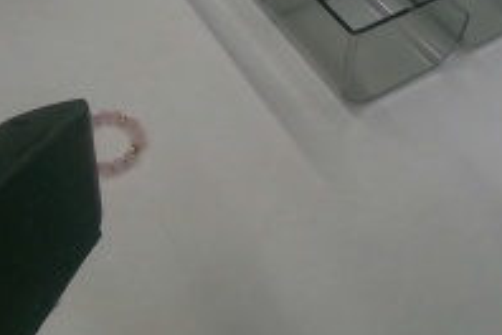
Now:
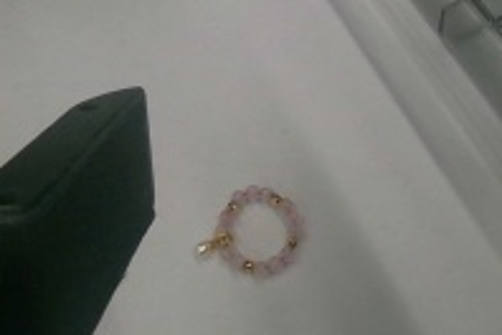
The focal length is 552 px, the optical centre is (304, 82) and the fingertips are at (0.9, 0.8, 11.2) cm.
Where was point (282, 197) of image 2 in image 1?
[128, 117]
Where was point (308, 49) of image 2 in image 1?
[162, 23]
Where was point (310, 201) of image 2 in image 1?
[153, 121]
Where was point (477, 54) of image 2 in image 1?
[298, 23]
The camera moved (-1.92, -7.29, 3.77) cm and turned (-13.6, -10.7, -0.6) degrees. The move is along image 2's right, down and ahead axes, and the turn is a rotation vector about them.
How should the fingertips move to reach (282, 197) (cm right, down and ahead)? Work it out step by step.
In image 1: (128, 117)
Lens distortion: small
With the camera's turn undone = (128, 117) rotated by (13.6, 10.7, 0.6) degrees = (236, -15)
Shift in y = -15 - 197 = -212 px
Pixels from centre = -15 - 82 = -97 px
Depth = (focal length · move down - pixels from centre · move ahead) / shift = (552 · (-7.29) - (-97) · 3.77) / (-212) = (-4024.08 - (-365.69)) / (-212) = -3658.39 / (-212) = 17.3 cm
Right of the camera = (x - centre x) · depth / focal length = (282 - 304) · 17.3 / 552 = -0.7 cm
Down from the camera = (y - centre y) · depth / focal length = (197 - 82) · 17.3 / 552 = 3.6 cm
From the fingertips = (right, down, depth) - fingertips = (-0.7, 3.6, 17.3) - (0.9, 0.8, 11.2) = (-1.6, 2.8, 6.1) cm
Between the fingers? no
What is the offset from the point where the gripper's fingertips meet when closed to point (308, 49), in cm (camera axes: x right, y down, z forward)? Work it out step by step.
In image 1: (162, 23)
Lens distortion: small
With the camera's turn undone = (162, 23) rotated by (13.6, 10.7, 0.6) degrees = (265, -113)
Shift in y = -113 - 49 = -162 px
Pixels from centre = -113 - 82 = -195 px
Depth = (focal length · move down - pixels from centre · move ahead) / shift = (552 · (-7.29) - (-195) · 3.77) / (-162) = (-4024.08 - (-735.15)) / (-162) = -3288.93 / (-162) = 20.3 cm
Right of the camera = (x - centre x) · depth / focal length = (308 - 304) · 20.3 / 552 = 0.1 cm
Down from the camera = (y - centre y) · depth / focal length = (49 - 82) · 20.3 / 552 = -1.2 cm
From the fingertips = (right, down, depth) - fingertips = (0.1, -1.2, 20.3) - (0.9, 0.8, 11.2) = (-0.8, -2.0, 9.1) cm
Between the fingers? no
